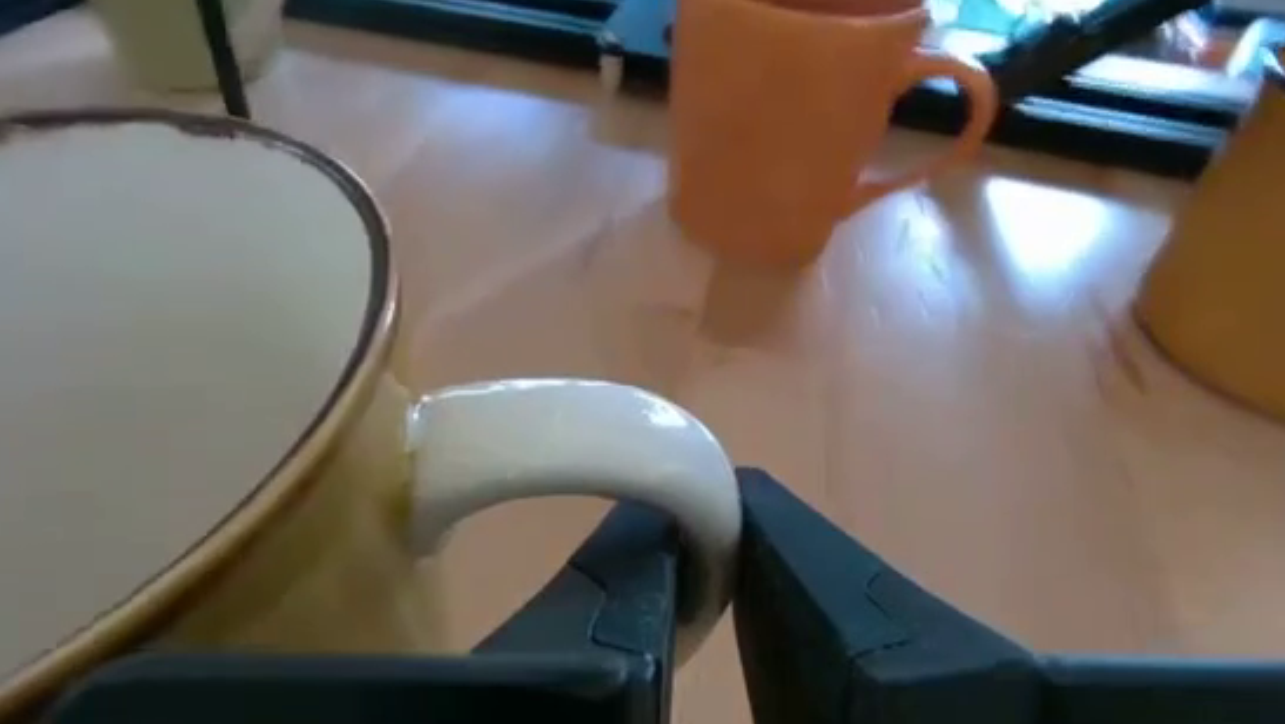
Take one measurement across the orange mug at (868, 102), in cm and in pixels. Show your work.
Real span: about 11.7 cm
Endpoints: (670, 102), (997, 102)
Apparent span = 997 - 670 = 327 px
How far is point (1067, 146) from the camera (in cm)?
40.1
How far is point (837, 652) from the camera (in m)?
0.060
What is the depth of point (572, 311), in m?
0.266
